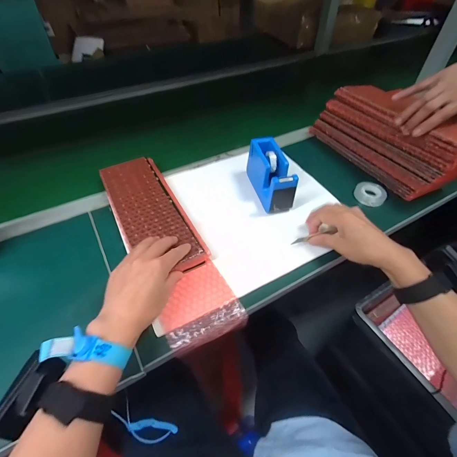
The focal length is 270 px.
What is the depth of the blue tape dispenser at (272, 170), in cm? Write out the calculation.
Edges: (253, 138), (289, 210)
Real size ≈ 14.7 cm
Size in pixels = √((289 − 253)² + (210 − 138)²) = 80 px
Depth = focal length × real size ÷ size in pixels = 270 × 14.7 ÷ 80 = 49.6 cm
